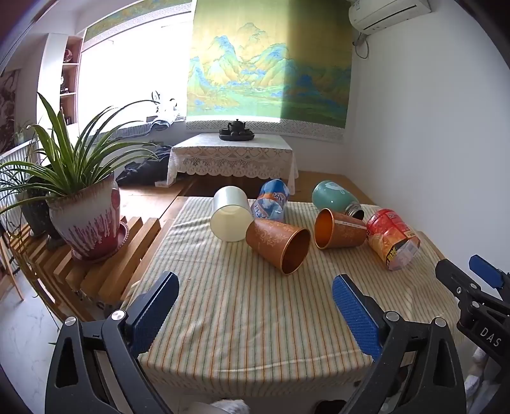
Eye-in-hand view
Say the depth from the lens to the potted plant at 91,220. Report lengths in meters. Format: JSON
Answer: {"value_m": 0.234}
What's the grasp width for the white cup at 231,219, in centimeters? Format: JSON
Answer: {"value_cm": 6.6}
